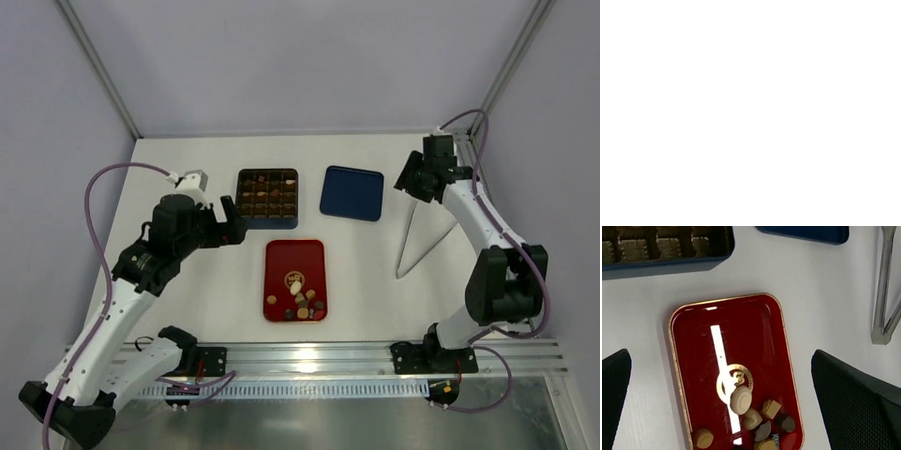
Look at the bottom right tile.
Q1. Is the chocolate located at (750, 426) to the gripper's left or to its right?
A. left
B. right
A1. B

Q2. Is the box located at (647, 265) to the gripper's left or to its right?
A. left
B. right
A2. A

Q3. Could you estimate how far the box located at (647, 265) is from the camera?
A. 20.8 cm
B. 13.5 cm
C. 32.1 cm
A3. C

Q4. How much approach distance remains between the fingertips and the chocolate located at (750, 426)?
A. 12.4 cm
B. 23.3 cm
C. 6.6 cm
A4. C

